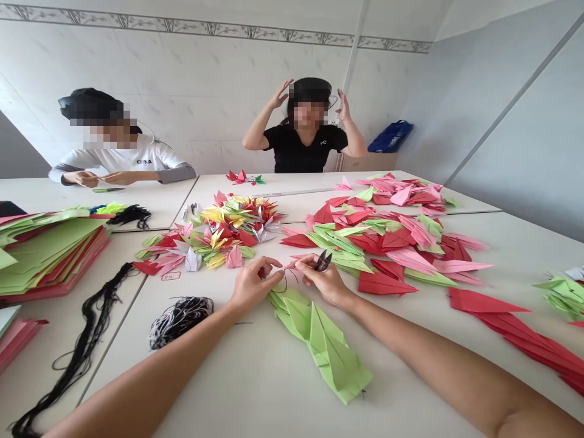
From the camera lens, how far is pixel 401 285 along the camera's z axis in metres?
0.412

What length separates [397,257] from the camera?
0.494 meters

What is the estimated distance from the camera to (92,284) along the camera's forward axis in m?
0.376

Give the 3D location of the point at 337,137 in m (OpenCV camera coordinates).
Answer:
(0.259, -0.630, 1.145)

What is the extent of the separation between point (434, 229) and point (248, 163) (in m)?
1.795

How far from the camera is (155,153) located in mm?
921

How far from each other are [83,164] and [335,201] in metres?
1.257

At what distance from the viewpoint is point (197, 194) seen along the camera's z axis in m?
0.790

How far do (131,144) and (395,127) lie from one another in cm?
216.2

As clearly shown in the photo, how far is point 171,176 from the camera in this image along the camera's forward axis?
897mm

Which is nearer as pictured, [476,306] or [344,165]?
[476,306]

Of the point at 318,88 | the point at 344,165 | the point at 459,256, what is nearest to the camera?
the point at 459,256

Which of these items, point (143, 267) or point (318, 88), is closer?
point (143, 267)

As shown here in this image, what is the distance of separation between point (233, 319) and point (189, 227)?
0.338 metres

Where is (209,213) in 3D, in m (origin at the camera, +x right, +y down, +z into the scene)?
(-0.240, -0.022, 0.540)

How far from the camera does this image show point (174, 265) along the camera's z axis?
0.427 meters

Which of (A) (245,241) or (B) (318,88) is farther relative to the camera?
(B) (318,88)

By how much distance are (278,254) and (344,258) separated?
0.534ft

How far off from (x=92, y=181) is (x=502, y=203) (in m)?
2.300

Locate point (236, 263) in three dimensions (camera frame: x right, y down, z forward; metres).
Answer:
(-0.134, 0.139, 0.445)

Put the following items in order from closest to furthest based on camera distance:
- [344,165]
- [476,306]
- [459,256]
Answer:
1. [476,306]
2. [459,256]
3. [344,165]

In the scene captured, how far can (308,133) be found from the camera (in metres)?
1.075

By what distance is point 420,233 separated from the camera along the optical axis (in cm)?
55.2
